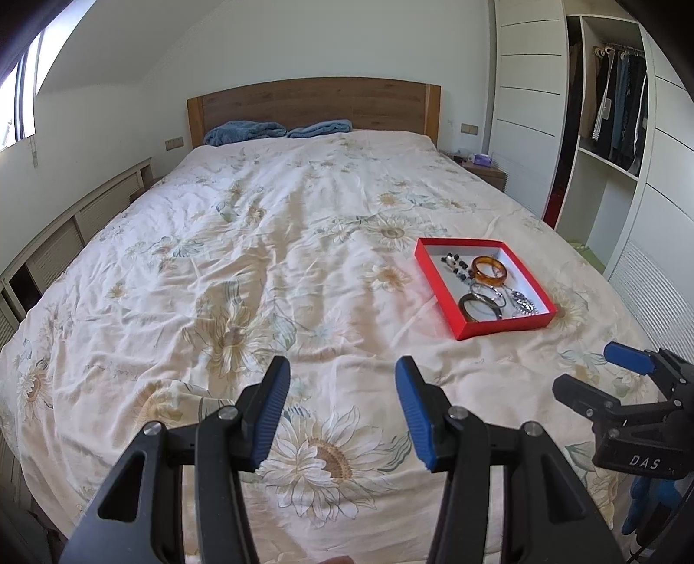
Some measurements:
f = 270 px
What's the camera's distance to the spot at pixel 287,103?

147.8 centimetres or so.

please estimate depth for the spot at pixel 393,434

23.2 centimetres, roughly.

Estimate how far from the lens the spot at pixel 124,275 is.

Approximately 45.2 centimetres.

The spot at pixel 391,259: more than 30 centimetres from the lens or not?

yes

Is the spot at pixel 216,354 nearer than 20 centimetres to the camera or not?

no

